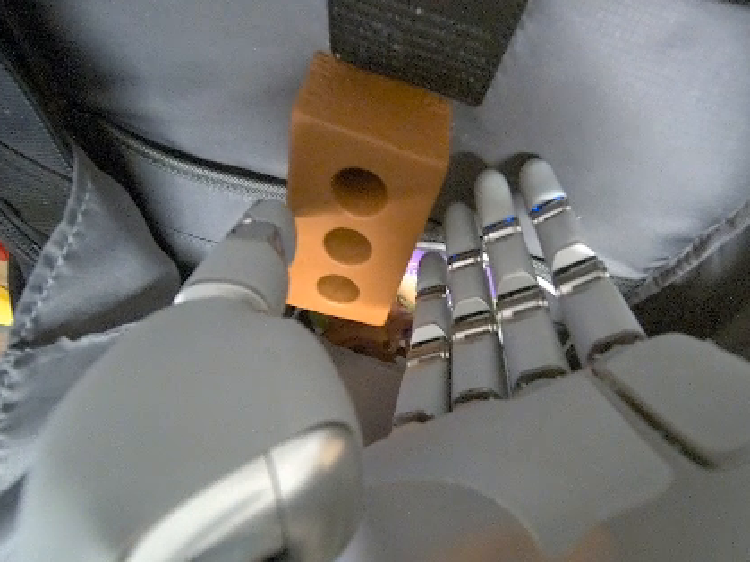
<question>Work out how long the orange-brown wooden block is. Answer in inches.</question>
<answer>3.9 inches.</answer>
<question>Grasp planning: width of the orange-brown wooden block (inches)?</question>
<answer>1.9 inches.</answer>
